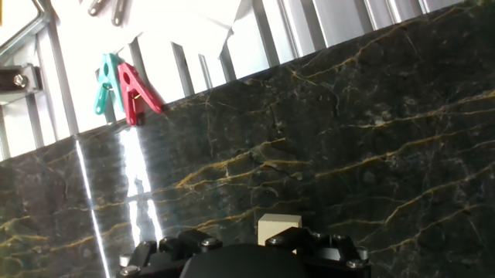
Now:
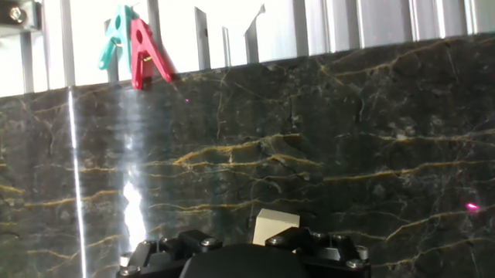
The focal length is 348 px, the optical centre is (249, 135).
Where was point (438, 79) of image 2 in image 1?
[403, 62]
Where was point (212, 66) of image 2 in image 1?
[195, 92]
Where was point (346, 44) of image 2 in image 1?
[311, 48]
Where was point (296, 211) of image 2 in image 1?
[296, 210]
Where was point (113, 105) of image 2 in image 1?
[114, 144]
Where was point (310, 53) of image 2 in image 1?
[281, 62]
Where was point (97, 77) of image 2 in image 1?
[96, 122]
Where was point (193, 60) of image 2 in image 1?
[178, 89]
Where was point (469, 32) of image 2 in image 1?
[424, 12]
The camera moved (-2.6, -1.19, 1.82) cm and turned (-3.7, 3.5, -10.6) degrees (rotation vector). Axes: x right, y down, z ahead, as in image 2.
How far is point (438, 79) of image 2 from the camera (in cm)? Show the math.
In image 1: (403, 62)
Lens distortion: small
With the camera's turn undone = (403, 62) rotated by (3.7, -3.5, 10.6) degrees = (393, 68)
Disparity in x = 393 - 438 = -45 px
Pixels from centre = 393 - 249 = 144 px
Depth = (focal length * move right - pixels from centre * move ahead) / disparity = (348 * (-2.6) - 144 * 1.82) / (-45) = (-904.8 - 262.08) / (-45) = -1166.88 / (-45) = 25.9 cm
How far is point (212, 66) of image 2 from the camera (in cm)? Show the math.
In image 1: (195, 92)
Lens distortion: small
With the camera's turn undone = (195, 92) rotated by (3.7, -3.5, 10.6) degrees = (184, 57)
Disparity in x = 184 - 212 = -28 px
Pixels from centre = 184 - 249 = -65 px
Depth = (focal length * move right - pixels from centre * move ahead) / disparity = (348 * (-2.6) - (-65) * 1.82) / (-28) = (-904.8 - (-118.3)) / (-28) = -786.5 / (-28) = 28.1 cm
